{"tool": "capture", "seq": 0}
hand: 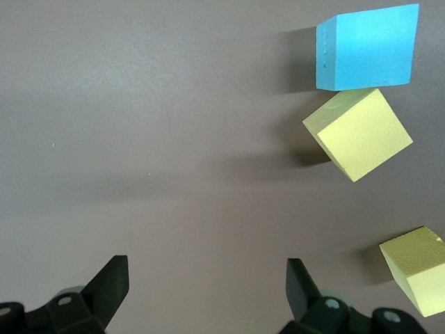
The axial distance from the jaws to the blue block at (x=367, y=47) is 0.06 m.
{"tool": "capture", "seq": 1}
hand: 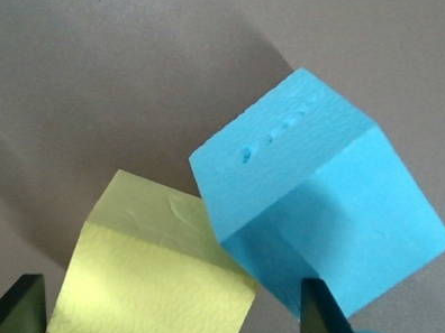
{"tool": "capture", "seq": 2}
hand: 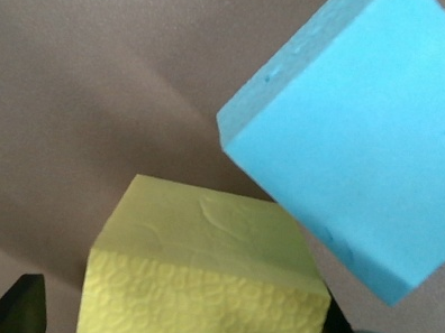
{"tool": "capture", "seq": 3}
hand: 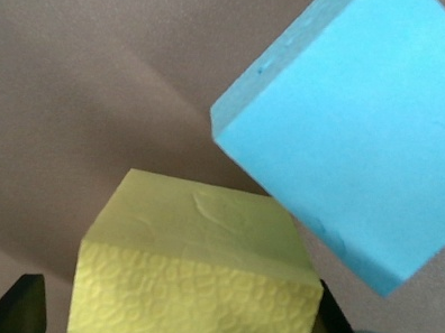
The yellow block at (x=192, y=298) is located 0.06 m from the end effector's fingertips.
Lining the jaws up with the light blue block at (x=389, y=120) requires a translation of 0.05 m right and 0.07 m up.
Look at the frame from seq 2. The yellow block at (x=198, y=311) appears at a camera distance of 0.11 m.
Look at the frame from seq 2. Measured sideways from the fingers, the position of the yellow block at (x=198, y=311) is 0.01 m right.
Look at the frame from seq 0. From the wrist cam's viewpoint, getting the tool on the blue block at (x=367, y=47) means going up.
